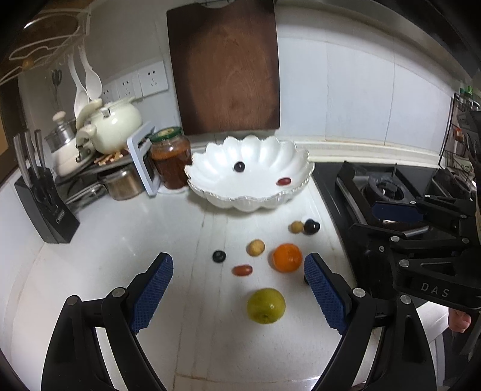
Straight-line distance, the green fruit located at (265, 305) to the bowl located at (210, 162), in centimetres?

I get 37.3cm.

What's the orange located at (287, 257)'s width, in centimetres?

Just about 4.7cm.

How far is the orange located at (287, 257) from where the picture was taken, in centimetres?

It's roughly 25.1cm from the lens.

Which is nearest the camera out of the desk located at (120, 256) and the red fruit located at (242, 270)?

Pretty sure it's the red fruit.

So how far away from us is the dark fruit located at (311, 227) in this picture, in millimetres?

I'd say 302mm.

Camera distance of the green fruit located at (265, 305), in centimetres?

The depth is 19.1cm.

